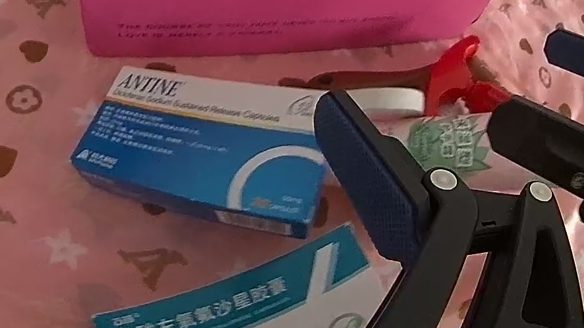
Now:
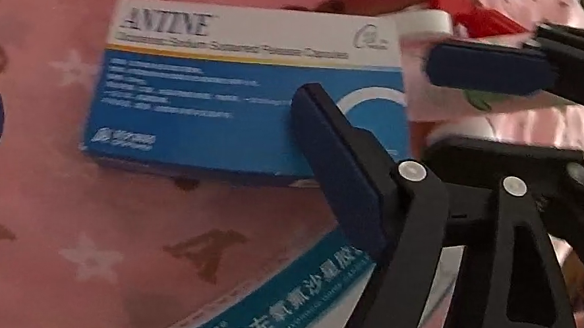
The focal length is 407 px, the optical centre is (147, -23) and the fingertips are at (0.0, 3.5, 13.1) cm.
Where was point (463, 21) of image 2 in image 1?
[461, 95]
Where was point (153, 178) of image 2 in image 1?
[129, 201]
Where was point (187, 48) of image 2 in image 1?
[157, 103]
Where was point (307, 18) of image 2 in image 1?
[257, 89]
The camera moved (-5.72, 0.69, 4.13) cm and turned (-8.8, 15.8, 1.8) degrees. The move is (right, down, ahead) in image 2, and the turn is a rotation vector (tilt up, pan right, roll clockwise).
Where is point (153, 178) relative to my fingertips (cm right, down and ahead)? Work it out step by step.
Same point in image 1: (129, 201)
Lens distortion: significant, but it mostly cancels in the depth
With the camera's turn undone = (129, 201) rotated by (8.8, -15.8, -1.8) degrees = (24, 136)
Disparity in x = 24 − 153 = -129 px
Pixels from centre = 24 − 147 = -123 px
Depth = (focal length × move right − pixels from centre × move ahead) / disparity = (407 × (-5.72) − (-123) × 4.13) / (-129) = (-2328.04 − (-507.99)) / (-129) = -1820.05 / (-129) = 14.1 cm
Right of the camera ≈ 0.2 cm
Down from the camera ≈ 7.6 cm
From the fingertips = (right, down, depth) − fingertips = (0.2, 7.6, 14.1) − (0.0, 3.5, 13.1) = (0.2, 4.1, 1.0) cm
Would closing now pinch that exact spot? no
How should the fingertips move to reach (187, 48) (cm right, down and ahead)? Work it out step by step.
Same point in image 1: (157, 103)
Lens distortion: small
With the camera's turn undone = (157, 103) rotated by (8.8, -15.8, -1.8) degrees = (47, 41)
Disparity in x = 47 − 187 = -140 px
Pixels from centre = 47 − 147 = -100 px
Depth = (focal length × move right − pixels from centre × move ahead) / disparity = (407 × (-5.72) − (-100) × 4.13) / (-140) = (-2328.04 − (-413)) / (-140) = -1915.04 / (-140) = 13.7 cm
Right of the camera = (x − centre x) × depth / focal length = (187 − 147) × 13.7 / 407 = 1.3 cm
Down from the camera = (y − centre y) × depth / focal length = (48 − (-23)) × 13.7 / 407 = 2.4 cm
From the fingertips = (right, down, depth) − fingertips = (1.3, 2.4, 13.7) − (0.0, 3.5, 13.1) = (1.3, -1.1, 0.6) cm
Would closing now pinch that exact spot? maybe
